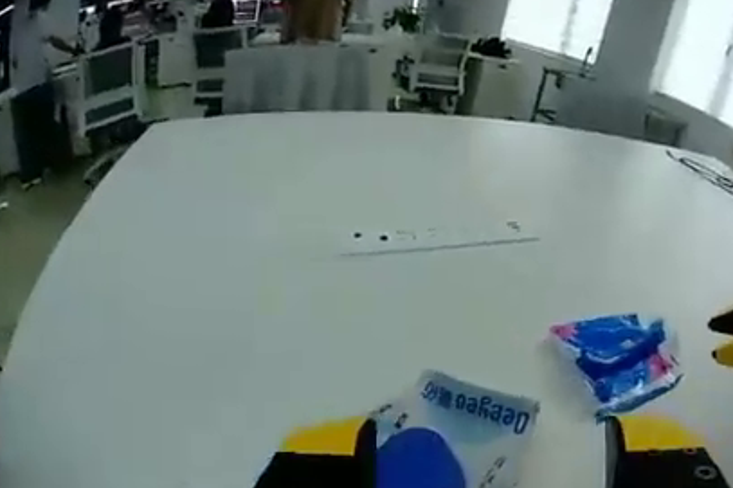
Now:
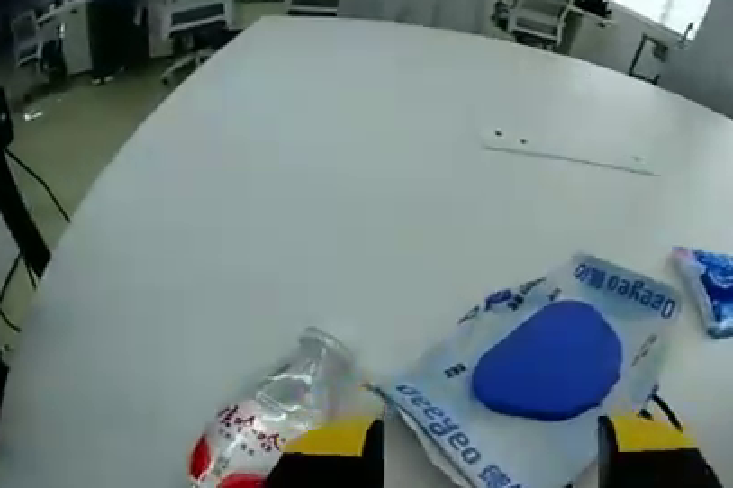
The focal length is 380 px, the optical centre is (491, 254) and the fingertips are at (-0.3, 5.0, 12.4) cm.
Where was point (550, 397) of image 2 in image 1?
out of view
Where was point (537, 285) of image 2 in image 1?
[386, 411]
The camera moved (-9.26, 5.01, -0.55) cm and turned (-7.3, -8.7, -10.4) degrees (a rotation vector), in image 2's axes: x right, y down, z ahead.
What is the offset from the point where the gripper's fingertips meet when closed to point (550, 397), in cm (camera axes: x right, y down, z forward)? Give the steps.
Same point in image 1: out of view, so can't triangulate
Depth ≈ 20.3 cm
Right of the camera ≈ 3.3 cm
Down from the camera ≈ 8.1 cm
Offset = (right, down, depth) − fingertips = (3.3, 8.1, 20.3) − (-0.3, 5.0, 12.4) = (3.6, 3.1, 7.9) cm
Would closing now pinch that exact spot? no
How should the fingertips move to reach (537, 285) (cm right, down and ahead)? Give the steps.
Same point in image 1: (386, 411)
Lens distortion: too large to triangulate
Depth ≈ 28.9 cm
Right of the camera = (x − centre x) × depth / focal length = (537 − 491) × 28.9 / 380 = 3.5 cm
Down from the camera = (y − centre y) × depth / focal length = (285 − 254) × 28.9 / 380 = 2.4 cm
Offset = (right, down, depth) − fingertips = (3.5, 2.4, 28.9) − (-0.3, 5.0, 12.4) = (3.8, -2.6, 16.5) cm
Would closing now pinch that exact spot? no
